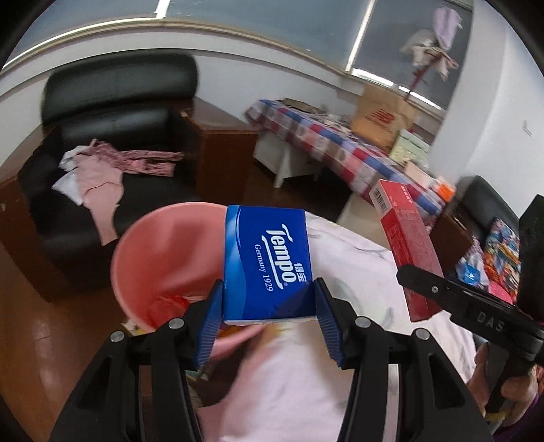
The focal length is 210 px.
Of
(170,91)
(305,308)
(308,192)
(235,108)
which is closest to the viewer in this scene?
(305,308)

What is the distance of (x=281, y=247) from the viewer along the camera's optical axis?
12.4 cm

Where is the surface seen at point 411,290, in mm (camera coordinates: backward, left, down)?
(-132, -110, 46)

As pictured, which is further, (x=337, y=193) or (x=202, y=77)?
(x=337, y=193)

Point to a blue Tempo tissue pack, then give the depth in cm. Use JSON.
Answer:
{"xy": [267, 269], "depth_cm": 11.6}

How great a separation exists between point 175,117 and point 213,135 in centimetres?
35.7

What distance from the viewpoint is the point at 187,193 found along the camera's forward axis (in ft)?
1.947

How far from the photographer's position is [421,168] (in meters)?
0.824

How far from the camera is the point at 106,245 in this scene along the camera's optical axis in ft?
1.452

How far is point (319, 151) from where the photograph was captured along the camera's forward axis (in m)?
1.035

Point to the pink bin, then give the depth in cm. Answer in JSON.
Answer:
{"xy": [163, 258], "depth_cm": 32.1}

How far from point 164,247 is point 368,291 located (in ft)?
1.158

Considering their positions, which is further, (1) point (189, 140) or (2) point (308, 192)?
(2) point (308, 192)

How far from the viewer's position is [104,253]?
0.454 m

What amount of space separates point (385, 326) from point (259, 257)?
0.943 ft

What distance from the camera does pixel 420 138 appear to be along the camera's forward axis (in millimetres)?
910

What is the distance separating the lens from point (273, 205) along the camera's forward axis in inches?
50.30

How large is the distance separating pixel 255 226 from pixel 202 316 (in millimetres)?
63

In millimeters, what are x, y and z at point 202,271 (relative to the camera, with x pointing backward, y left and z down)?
(-386, 132, 78)
